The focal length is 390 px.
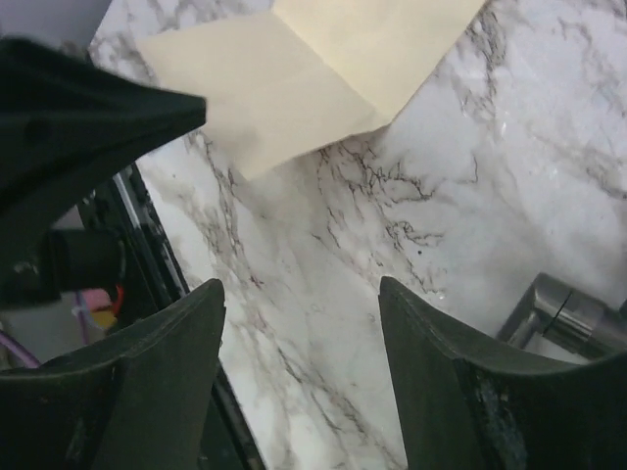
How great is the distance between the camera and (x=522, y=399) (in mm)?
47

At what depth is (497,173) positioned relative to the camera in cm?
20.7

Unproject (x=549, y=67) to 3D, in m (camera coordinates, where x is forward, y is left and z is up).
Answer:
(0.192, -0.118, 0.087)

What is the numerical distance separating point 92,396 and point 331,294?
0.21m

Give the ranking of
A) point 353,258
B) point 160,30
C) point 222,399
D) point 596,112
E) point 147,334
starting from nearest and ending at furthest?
point 147,334 < point 596,112 < point 353,258 < point 222,399 < point 160,30

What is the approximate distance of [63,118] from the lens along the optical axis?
130 mm

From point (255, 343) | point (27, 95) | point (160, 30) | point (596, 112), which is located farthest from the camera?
point (160, 30)

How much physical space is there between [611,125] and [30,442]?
0.23 meters

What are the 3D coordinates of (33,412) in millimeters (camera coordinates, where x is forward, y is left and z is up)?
(50, 38, -23)

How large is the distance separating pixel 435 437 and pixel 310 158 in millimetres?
219

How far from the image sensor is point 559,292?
17.2 centimetres

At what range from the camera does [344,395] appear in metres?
0.26

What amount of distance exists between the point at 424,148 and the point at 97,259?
0.32 m

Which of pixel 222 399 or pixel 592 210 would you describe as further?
pixel 222 399

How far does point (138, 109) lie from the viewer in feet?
0.52

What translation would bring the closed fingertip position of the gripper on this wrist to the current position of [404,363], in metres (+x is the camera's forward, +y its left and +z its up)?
(-0.039, -0.031, -0.017)

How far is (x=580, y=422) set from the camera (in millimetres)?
41

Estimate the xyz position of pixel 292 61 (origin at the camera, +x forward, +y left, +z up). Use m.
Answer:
(0.260, 0.016, 0.120)

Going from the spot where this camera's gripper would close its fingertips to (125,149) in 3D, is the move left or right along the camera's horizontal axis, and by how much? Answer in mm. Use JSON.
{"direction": "left", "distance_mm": 73}

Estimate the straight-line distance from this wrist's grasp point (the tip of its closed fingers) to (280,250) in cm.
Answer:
14.4

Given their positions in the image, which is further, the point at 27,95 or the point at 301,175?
the point at 301,175

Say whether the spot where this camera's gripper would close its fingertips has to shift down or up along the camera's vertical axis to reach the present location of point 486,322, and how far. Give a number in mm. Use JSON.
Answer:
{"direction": "down", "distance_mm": 27}

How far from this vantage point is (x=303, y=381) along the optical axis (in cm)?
28.1

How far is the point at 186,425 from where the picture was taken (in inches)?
4.15

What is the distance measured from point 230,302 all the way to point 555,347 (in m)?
0.23

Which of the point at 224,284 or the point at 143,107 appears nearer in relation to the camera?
the point at 143,107

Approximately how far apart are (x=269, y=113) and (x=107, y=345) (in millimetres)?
172
